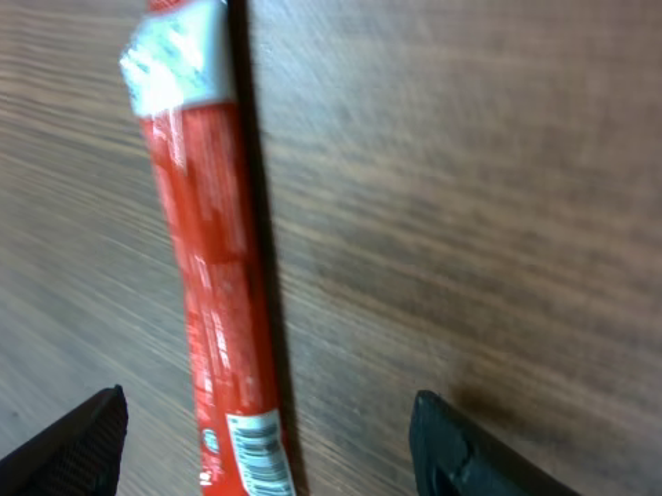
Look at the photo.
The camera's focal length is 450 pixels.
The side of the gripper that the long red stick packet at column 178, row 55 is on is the left.
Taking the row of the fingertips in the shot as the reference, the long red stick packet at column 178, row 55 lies above it.
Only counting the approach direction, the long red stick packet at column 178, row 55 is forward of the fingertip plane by 4.7 cm.
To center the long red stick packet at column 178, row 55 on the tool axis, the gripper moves 2.2 cm to the left and 6.8 cm up.
